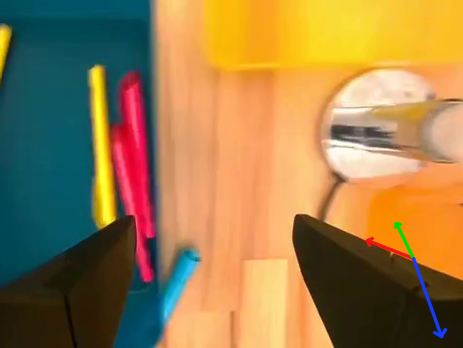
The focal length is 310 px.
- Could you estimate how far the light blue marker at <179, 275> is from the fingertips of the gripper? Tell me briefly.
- The distance from the fingertips to the light blue marker at <179, 275> is 168 mm.
